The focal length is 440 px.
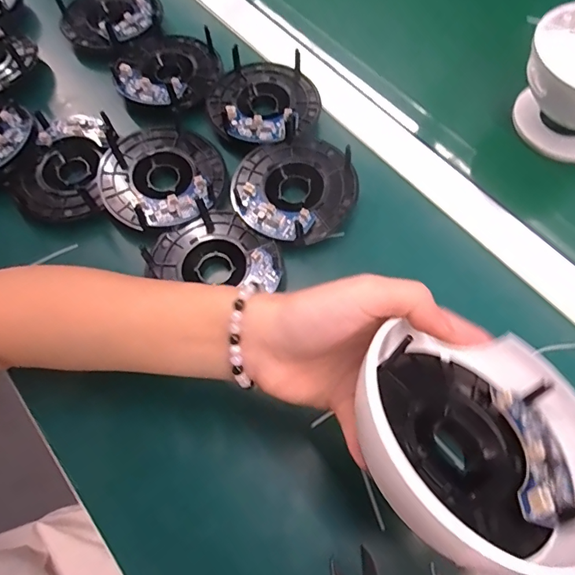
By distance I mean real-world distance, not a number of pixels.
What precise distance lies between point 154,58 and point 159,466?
381 millimetres

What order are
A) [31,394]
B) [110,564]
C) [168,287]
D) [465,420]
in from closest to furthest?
1. [465,420]
2. [168,287]
3. [31,394]
4. [110,564]

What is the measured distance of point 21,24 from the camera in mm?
479

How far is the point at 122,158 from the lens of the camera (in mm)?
379

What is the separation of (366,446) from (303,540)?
0.418ft

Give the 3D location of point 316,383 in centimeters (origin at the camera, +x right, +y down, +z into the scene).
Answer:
(1.5, 4.9, 21.9)

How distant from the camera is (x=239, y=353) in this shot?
0.691 feet

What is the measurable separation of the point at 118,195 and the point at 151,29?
0.208m

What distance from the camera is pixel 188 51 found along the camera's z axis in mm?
447

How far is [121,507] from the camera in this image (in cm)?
28.7

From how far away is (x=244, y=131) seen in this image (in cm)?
38.2

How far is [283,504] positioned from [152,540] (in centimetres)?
8.6

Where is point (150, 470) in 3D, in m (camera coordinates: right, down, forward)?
(-0.091, 0.122, 0.290)

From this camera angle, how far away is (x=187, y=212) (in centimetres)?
35.3

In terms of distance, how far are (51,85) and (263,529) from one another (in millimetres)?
454

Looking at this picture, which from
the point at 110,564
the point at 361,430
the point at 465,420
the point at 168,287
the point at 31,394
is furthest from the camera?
the point at 110,564

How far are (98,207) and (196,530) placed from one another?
0.255 meters

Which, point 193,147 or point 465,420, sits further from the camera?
point 193,147

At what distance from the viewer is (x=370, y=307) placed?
19.3 centimetres

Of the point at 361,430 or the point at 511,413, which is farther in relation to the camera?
the point at 511,413

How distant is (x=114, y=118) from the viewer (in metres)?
0.452

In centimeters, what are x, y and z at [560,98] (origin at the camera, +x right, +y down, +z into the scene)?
(21.9, -15.2, 34.8)

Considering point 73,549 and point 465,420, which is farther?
point 73,549
